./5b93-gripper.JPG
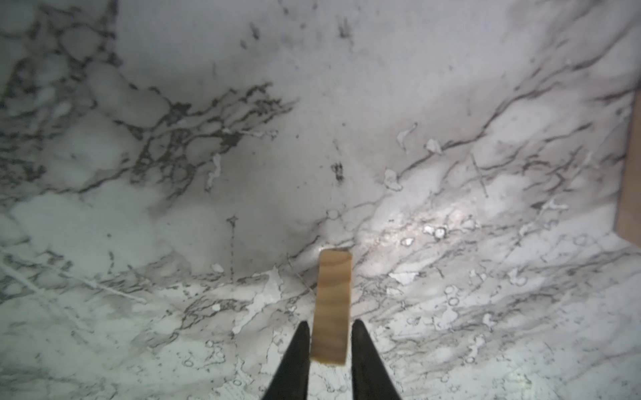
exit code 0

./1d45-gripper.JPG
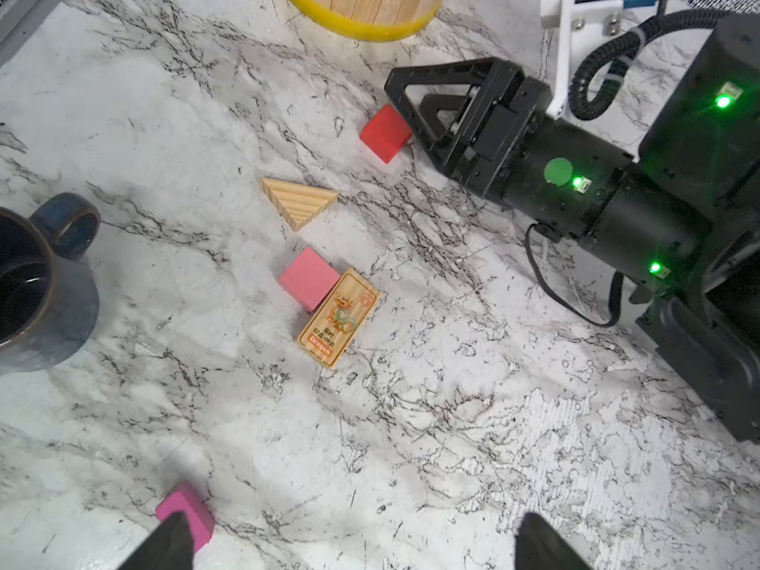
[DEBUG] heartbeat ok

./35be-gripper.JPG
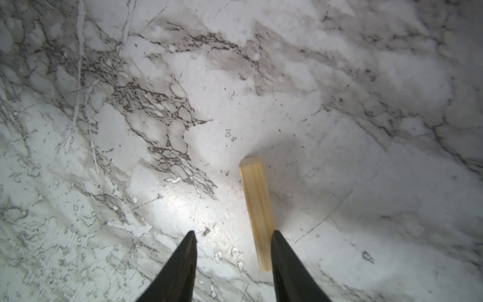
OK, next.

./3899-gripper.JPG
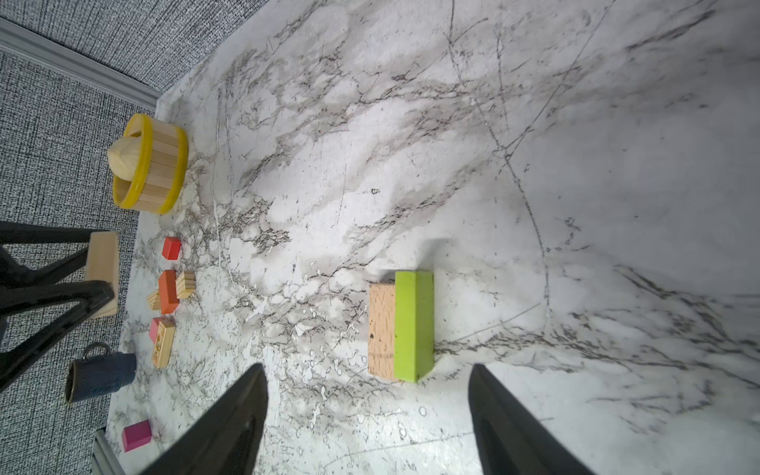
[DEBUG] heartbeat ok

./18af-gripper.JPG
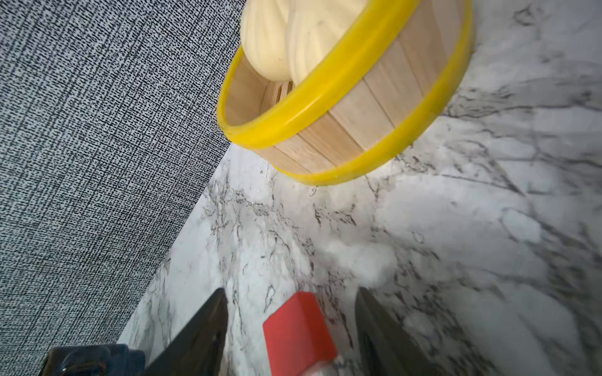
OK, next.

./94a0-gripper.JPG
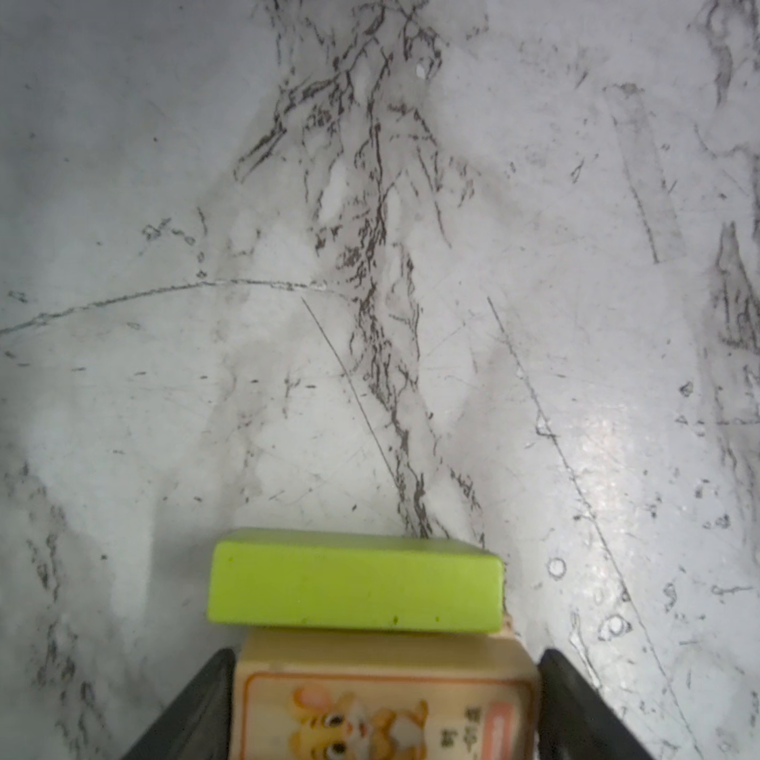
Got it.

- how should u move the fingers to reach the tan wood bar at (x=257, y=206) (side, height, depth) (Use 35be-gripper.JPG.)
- The hand-frame displacement from the fingertips to the tan wood bar at (x=257, y=206) is 1.5 cm right, 1.2 cm up and 1.3 cm forward.
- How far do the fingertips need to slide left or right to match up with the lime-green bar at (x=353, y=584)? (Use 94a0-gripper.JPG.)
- To line the gripper up with the lime-green bar at (x=353, y=584), it needs to move 0.5 cm left.
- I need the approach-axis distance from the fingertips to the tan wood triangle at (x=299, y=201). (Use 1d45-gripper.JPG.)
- Measured along the approach axis, the fingertips are short of the tan wood triangle at (x=299, y=201) by 23.1 cm.
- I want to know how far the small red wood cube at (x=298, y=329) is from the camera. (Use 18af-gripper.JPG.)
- Measured from the camera, the small red wood cube at (x=298, y=329) is 10.3 cm away.
